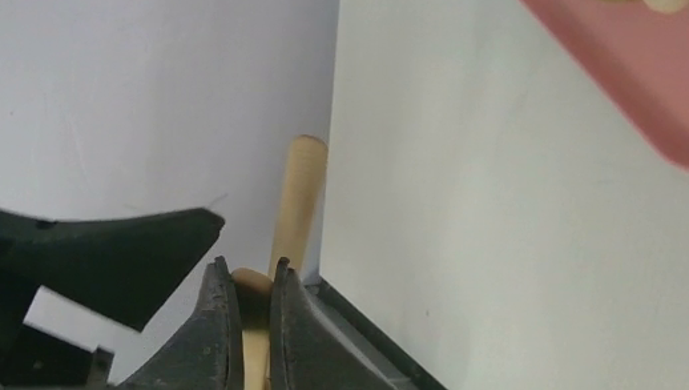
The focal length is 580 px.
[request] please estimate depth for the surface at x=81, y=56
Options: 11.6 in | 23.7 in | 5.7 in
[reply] 23.7 in
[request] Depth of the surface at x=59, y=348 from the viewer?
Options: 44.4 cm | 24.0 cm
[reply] 24.0 cm
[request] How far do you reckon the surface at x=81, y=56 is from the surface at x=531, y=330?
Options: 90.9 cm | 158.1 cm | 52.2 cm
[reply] 52.2 cm
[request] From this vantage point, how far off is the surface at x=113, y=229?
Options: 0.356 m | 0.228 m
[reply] 0.228 m
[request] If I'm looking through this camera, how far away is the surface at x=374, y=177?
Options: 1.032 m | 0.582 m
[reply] 0.582 m
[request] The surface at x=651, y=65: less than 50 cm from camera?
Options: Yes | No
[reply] Yes
